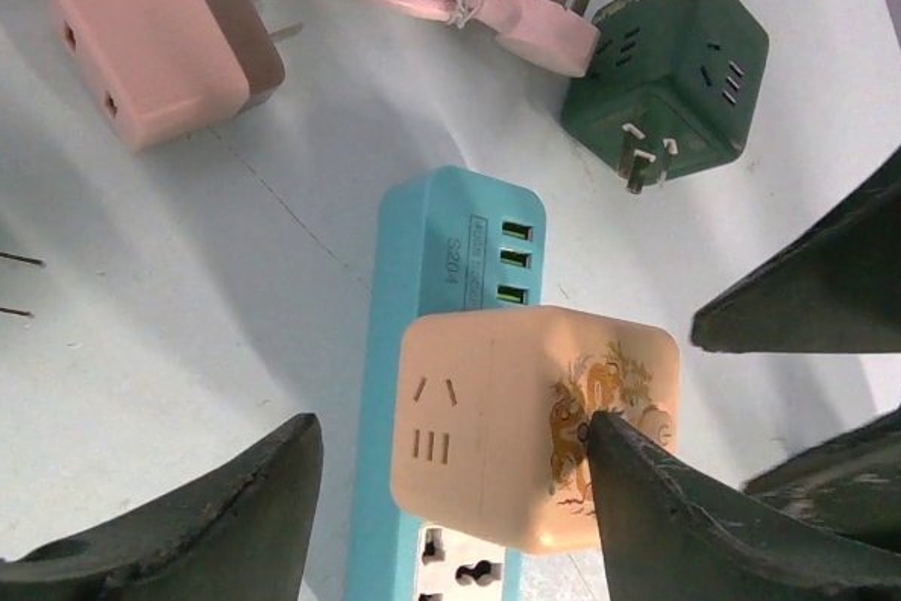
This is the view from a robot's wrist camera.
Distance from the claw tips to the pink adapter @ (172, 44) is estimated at 0.119 metres.
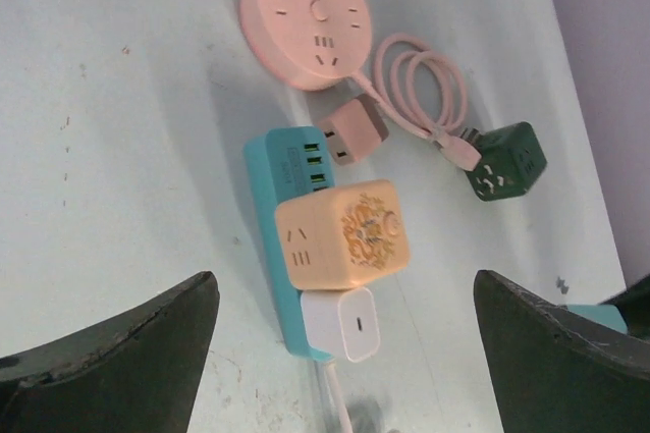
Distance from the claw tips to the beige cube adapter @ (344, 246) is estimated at 0.087 metres.
